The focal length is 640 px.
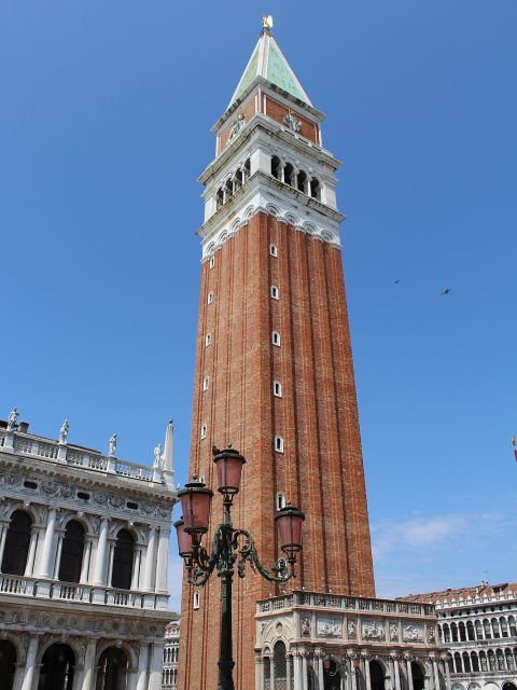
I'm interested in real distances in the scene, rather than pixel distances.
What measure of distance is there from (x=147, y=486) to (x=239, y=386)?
12390mm

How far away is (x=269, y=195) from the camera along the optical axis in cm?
4856

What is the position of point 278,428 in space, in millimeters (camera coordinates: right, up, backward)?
(1242, -5201, -39656)

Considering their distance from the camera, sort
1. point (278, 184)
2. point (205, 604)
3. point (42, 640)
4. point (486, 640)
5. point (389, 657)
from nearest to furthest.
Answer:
point (42, 640) < point (389, 657) < point (205, 604) < point (278, 184) < point (486, 640)

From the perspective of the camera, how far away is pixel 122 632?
28.0 meters

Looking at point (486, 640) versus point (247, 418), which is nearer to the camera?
point (247, 418)

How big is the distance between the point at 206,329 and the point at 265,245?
26.5 feet

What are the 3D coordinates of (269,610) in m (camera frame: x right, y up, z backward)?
(0.56, -13.23, -31.70)

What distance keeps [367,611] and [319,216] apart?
31.0m

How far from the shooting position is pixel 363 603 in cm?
3195

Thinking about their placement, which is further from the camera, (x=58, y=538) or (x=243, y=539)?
(x=243, y=539)

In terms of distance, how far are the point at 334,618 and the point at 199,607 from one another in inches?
437

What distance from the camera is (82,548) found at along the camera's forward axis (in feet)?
94.7

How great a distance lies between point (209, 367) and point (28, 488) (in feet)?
67.2

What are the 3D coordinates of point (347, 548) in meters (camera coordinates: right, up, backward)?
(5.41, -12.37, -38.78)

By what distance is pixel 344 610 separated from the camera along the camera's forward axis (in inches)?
1208

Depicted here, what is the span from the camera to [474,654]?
7275 centimetres

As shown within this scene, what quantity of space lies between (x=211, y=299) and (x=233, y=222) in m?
6.33

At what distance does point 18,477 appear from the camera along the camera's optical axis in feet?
90.9

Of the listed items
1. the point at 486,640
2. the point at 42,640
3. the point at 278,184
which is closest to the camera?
the point at 42,640

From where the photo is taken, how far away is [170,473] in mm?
33125

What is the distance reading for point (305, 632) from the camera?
2906 centimetres

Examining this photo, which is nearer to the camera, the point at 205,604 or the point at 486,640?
the point at 205,604
